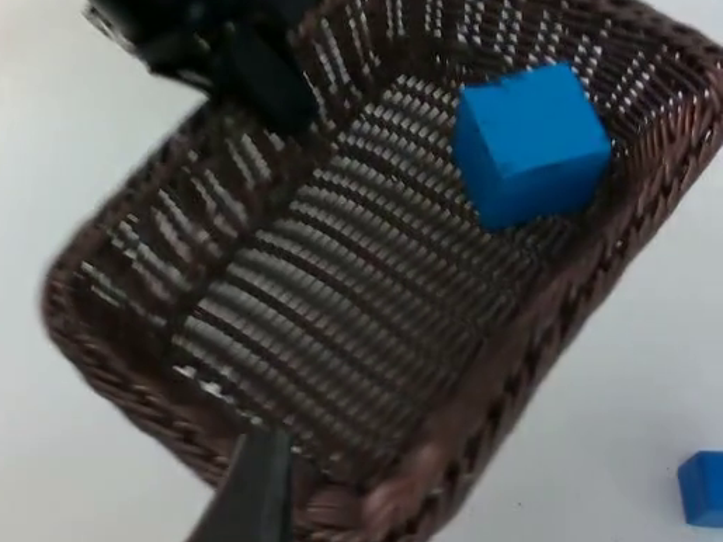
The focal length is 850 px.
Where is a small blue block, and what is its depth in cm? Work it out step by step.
Position in the image: (702, 486)
Edge pixels: (700, 451), (700, 527)
Apparent size = 527 - 451 = 76 px
Real size ≈ 3.8 cm
Distance from the camera = focal length × real size / apparent size = 850 × 3.8 / 76 = 42.5 cm
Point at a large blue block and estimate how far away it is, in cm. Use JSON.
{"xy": [529, 146], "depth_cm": 43.1}
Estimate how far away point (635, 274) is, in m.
0.502
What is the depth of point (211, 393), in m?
0.451
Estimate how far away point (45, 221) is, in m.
0.536
